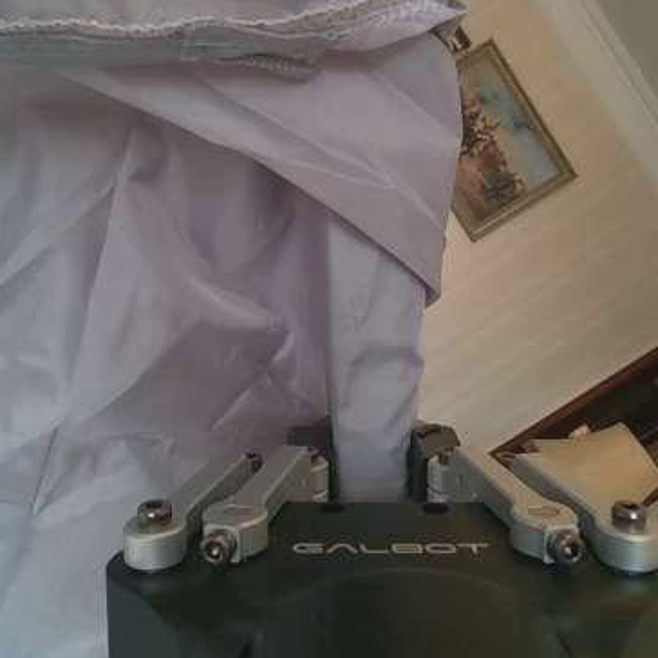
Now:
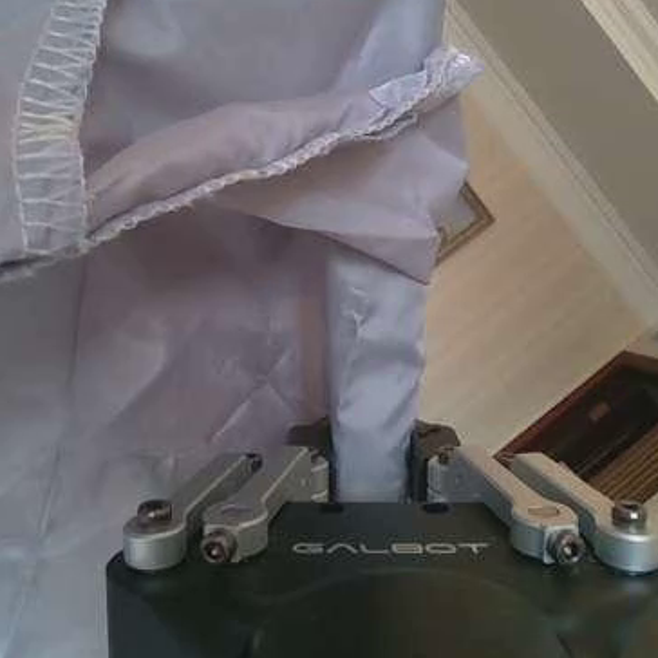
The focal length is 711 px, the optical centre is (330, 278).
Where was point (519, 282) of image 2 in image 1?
[596, 242]
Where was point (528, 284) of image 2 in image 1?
[605, 245]
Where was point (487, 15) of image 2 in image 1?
out of view
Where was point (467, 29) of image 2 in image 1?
out of view
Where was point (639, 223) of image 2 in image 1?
out of view
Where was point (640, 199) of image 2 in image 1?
out of view
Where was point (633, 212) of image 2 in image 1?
out of view
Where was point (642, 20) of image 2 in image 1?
out of view
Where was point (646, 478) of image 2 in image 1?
out of view
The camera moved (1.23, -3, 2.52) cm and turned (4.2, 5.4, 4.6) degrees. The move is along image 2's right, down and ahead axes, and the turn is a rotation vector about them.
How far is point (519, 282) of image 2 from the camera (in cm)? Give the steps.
Match in image 1: (596, 242)
Lens distortion: small
Without the rotation = (596, 242) rotated by (-4.2, -5.4, -4.6) degrees = (520, 277)
Parallax in y = 277 - 282 = -5 px, too small to triangulate
Estimated depth ~ 368.9 cm
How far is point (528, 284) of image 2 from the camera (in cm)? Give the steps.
Match in image 1: (605, 245)
Lens distortion: small
Without the rotation = (605, 245) rotated by (-4.2, -5.4, -4.6) degrees = (529, 279)
Parallax in y = 279 - 284 = -5 px, too small to triangulate
Estimated depth ~ 369.2 cm
